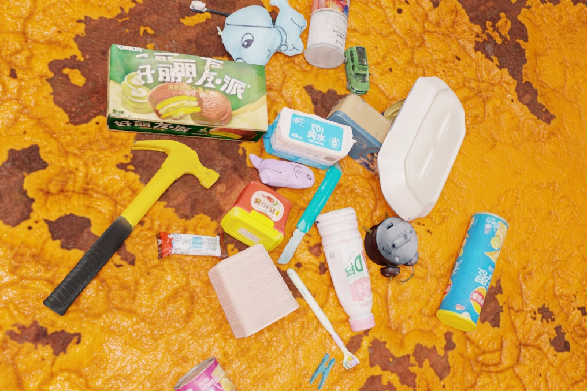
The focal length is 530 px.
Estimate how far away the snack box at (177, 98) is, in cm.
82.1
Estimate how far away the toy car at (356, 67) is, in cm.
97.4
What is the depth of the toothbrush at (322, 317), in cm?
85.3
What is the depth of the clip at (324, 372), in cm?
83.7
